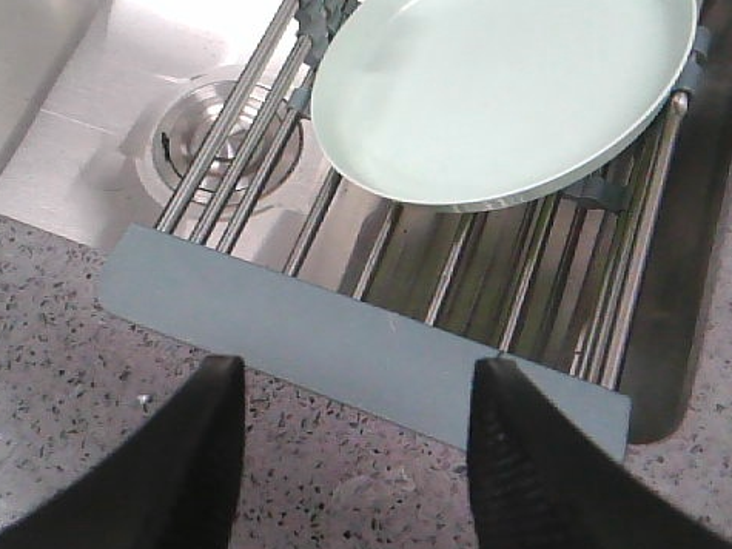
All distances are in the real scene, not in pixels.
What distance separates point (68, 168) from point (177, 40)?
13.5 cm

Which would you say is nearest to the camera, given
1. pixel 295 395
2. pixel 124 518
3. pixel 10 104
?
pixel 124 518

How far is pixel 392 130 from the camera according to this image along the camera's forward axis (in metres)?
0.379

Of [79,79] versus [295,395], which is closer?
[295,395]

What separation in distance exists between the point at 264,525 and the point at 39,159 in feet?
1.315

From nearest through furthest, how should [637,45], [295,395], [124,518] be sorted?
[124,518]
[295,395]
[637,45]

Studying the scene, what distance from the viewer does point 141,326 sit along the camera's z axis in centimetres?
26.7

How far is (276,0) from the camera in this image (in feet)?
1.967

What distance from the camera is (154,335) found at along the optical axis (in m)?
0.272

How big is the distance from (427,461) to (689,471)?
81mm

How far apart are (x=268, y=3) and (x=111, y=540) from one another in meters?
0.584

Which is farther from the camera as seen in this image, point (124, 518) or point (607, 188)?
point (607, 188)

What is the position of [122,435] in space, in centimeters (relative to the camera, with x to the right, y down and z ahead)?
(-8.1, 5.4, 25.9)

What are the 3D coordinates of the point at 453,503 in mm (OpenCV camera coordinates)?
(27, 71, 241)

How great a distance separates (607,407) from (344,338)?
0.085m

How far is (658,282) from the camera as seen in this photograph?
28.9 centimetres

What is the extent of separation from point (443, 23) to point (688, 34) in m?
0.134

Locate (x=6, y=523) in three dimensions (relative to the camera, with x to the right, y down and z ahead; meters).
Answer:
(-0.114, 0.079, 0.249)

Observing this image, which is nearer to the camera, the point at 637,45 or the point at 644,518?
the point at 644,518

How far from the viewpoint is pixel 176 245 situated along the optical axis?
0.276 metres

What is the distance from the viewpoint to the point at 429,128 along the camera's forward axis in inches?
14.72

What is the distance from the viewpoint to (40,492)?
253mm

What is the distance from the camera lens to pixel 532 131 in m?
0.354
